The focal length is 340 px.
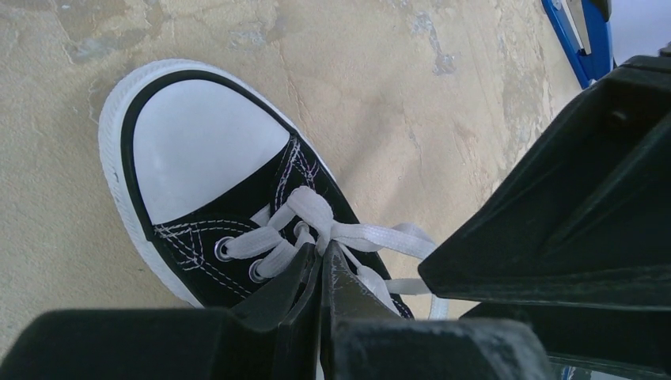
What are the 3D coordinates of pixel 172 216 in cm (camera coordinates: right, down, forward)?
(-6.0, 0.8, 12.0)

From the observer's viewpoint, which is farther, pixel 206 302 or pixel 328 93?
pixel 328 93

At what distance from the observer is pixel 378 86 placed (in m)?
0.240

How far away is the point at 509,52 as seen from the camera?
1.190 feet

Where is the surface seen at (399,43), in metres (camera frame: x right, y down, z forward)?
(0.045, -0.115, 0.259)

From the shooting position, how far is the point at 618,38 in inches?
20.80

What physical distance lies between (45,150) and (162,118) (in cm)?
5.3

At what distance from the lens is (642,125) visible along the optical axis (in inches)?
3.64

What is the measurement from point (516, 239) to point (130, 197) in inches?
4.87

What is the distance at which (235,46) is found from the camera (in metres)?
0.181

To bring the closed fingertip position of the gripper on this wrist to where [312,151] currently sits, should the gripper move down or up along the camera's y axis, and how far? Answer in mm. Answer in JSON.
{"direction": "up", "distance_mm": 45}

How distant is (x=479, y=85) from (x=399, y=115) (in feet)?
0.397

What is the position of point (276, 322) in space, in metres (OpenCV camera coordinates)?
(-0.012, 0.025, 0.065)

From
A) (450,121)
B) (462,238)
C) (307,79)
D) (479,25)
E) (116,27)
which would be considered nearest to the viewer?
(462,238)

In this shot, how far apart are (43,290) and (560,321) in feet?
0.608

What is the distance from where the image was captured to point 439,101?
0.280m

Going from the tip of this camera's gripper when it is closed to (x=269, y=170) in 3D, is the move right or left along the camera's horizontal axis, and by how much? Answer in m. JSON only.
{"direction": "left", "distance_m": 0.023}

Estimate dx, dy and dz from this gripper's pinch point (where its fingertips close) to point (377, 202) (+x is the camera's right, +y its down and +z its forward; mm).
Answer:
(32, -19, 80)

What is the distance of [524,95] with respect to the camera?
37.2 cm

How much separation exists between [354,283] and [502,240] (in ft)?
0.144

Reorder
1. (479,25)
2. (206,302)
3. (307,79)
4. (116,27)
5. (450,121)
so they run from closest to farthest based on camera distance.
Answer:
(206,302) < (116,27) < (307,79) < (450,121) < (479,25)

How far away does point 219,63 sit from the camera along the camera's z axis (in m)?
0.175

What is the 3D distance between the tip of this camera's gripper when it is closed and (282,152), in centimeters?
4.7

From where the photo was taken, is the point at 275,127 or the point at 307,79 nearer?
the point at 275,127

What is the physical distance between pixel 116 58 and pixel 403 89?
0.183m

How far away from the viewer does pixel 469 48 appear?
0.317 meters
